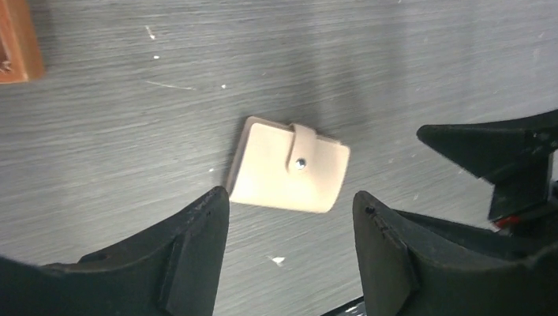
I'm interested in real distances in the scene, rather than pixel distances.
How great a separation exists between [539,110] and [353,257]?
0.35 meters

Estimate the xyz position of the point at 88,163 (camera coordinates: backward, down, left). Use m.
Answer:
(-0.261, 0.004, 0.143)

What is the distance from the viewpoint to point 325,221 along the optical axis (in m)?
0.37

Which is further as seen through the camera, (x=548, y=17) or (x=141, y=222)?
(x=548, y=17)

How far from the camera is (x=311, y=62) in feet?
1.02

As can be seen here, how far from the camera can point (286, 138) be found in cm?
29.5

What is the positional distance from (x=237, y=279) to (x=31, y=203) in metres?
0.19

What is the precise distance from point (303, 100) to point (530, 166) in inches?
7.44

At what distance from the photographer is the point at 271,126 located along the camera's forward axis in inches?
11.35

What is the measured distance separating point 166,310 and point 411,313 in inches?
2.08

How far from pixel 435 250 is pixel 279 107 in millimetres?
245

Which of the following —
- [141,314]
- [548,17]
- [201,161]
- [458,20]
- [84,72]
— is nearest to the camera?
[141,314]

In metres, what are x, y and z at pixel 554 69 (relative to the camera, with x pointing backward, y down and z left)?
(-0.463, -0.126, -0.394)

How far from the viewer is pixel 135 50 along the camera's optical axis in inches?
9.90

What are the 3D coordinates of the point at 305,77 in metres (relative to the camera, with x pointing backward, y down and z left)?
(-0.311, -0.074, -0.025)

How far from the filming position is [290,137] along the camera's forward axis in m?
0.30

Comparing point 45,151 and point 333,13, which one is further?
point 333,13

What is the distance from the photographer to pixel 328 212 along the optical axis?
36.9cm

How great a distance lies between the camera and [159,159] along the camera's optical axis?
0.28m

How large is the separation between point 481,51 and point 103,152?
0.42 metres

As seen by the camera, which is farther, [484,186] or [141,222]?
[484,186]

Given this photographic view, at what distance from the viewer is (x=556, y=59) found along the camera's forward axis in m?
0.46

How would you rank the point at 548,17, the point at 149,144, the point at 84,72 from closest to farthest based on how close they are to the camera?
the point at 84,72 < the point at 149,144 < the point at 548,17
